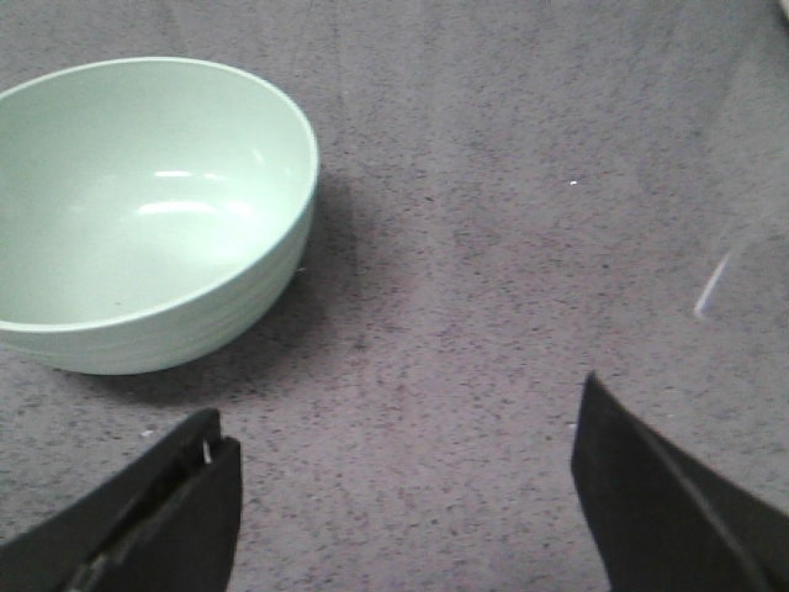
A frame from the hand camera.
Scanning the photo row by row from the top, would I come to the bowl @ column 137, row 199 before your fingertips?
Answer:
Yes.
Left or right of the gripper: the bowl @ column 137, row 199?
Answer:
Left, that's it.
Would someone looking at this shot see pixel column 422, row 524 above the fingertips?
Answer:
No.
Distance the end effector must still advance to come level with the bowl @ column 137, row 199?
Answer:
Estimated 27.5 centimeters.
